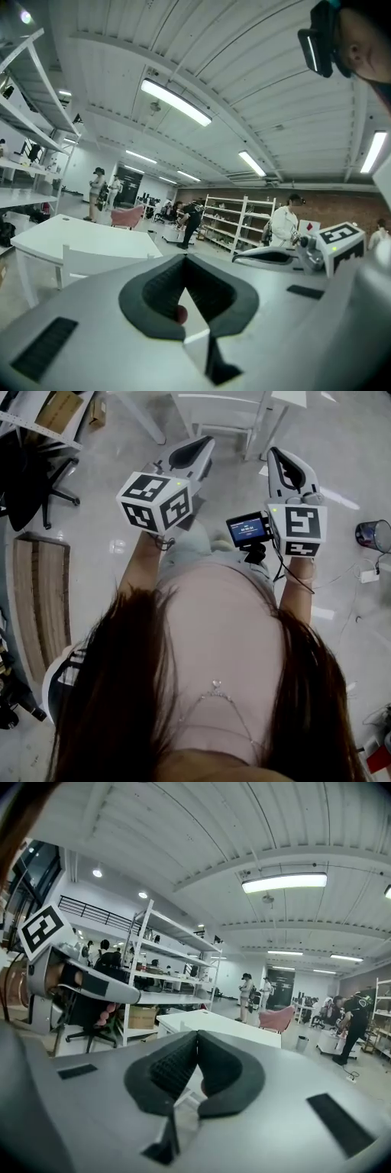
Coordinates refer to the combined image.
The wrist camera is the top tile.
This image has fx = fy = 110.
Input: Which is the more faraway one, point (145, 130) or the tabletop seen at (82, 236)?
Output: Point (145, 130)
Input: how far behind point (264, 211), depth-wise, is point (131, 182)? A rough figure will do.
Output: 84 cm
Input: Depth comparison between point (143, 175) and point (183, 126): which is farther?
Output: Point (143, 175)
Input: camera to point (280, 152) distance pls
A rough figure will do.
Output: 248 cm
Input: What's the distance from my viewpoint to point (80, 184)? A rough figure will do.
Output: 366 cm
